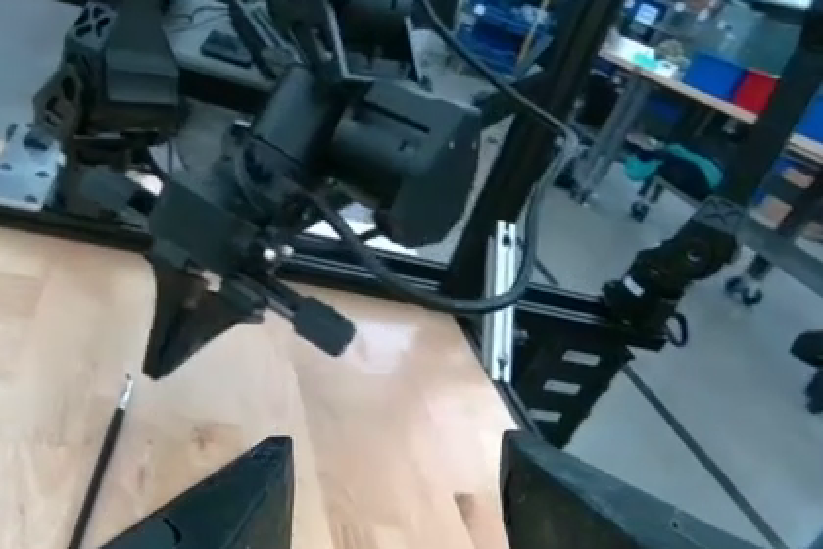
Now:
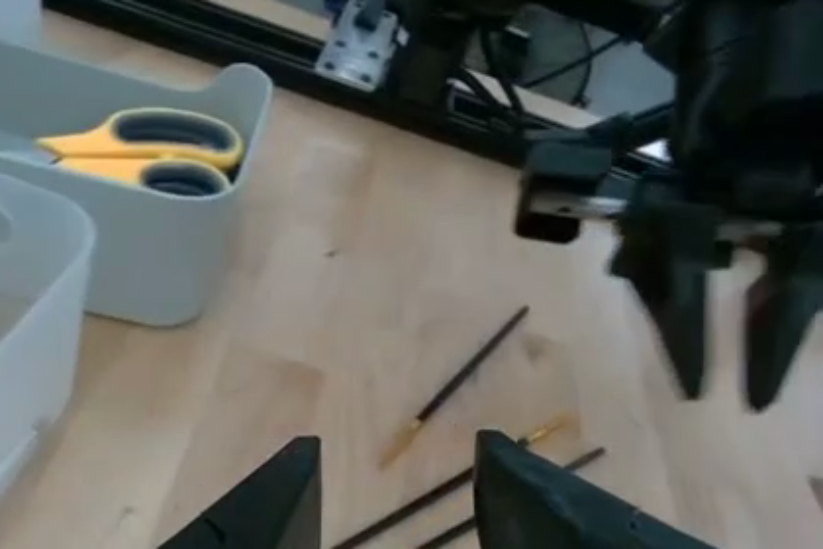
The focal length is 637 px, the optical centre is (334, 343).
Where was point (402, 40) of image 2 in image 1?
[61, 160]
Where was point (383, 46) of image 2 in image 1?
[52, 164]
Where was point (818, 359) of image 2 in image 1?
[463, 388]
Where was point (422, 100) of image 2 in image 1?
[90, 214]
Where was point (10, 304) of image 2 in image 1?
out of view
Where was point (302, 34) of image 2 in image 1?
out of view
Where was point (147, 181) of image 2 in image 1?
out of view
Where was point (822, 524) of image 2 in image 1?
[463, 534]
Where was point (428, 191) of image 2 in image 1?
[102, 300]
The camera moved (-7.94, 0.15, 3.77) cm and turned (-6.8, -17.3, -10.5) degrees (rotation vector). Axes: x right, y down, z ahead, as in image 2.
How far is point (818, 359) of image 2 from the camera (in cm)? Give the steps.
Same point in image 1: (463, 388)
Lens distortion: small
Corrected for the turn = (463, 388) rotated by (6.8, 17.3, 10.5) degrees = (677, 357)
Shift in x = 677 - 818 = -141 px
Pixels from centre = 677 - 334 = 343 px
Depth = (focal length * move right - pixels from centre * move ahead) / shift = (637 * (-7.94) - 343 * 3.77) / (-141) = (-5057.78 - 1293.11) / (-141) = -6350.89 / (-141) = 45.0 cm
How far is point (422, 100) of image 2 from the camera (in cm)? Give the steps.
Same point in image 1: (90, 214)
Lens distortion: small
Corrected for the turn = (90, 214) rotated by (6.8, 17.3, 10.5) degrees = (321, 119)
Shift in x = 321 - 422 = -101 px
Pixels from centre = 321 - 334 = -13 px
Depth = (focal length * move right - pixels from centre * move ahead) / shift = (637 * (-7.94) - (-13) * 3.77) / (-101) = (-5057.78 - (-49.01)) / (-101) = -5008.77 / (-101) = 49.6 cm
